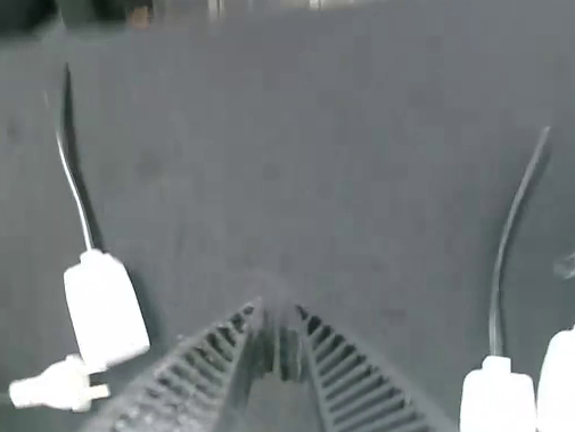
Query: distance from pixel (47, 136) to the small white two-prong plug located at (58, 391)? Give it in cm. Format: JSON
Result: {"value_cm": 15.0}
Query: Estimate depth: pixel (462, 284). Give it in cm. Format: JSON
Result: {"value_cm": 27.0}
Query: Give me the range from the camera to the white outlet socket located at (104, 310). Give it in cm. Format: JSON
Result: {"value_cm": 28.7}
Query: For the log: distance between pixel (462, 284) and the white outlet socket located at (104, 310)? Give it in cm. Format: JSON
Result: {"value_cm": 19.4}
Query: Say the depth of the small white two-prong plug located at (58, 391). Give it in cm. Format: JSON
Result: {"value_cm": 28.0}
